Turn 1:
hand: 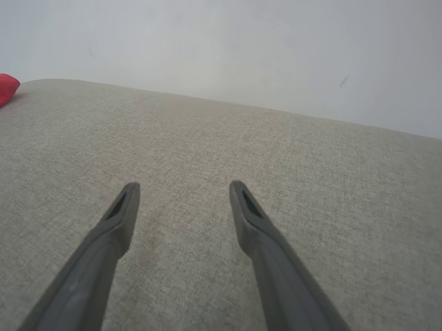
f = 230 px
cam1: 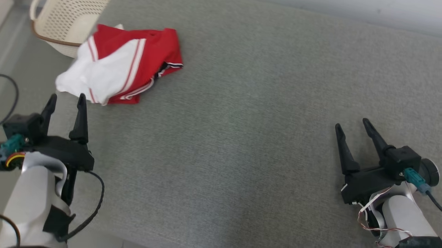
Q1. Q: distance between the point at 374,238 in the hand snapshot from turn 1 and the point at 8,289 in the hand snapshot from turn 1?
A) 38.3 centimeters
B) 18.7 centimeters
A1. B)

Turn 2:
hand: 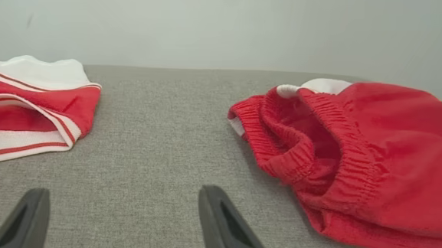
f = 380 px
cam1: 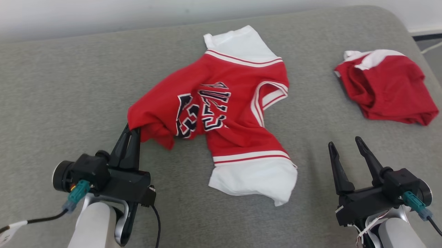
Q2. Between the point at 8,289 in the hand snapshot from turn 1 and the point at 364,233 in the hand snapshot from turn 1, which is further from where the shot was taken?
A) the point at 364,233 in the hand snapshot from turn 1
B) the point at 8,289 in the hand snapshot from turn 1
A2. A)

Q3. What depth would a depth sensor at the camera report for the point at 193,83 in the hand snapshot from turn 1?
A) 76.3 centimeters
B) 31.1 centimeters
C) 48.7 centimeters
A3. C)

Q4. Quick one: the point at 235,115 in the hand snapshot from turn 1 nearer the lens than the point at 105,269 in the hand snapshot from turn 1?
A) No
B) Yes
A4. A)

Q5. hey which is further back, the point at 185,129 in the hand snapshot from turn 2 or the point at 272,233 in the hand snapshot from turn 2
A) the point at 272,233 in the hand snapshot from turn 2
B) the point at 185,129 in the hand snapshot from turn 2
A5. B)

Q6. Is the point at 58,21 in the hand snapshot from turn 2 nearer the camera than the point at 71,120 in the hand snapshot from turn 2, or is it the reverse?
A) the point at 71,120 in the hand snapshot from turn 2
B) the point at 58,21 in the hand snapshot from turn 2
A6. A)

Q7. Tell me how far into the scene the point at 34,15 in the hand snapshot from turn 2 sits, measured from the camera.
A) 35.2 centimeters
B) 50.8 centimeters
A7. B)

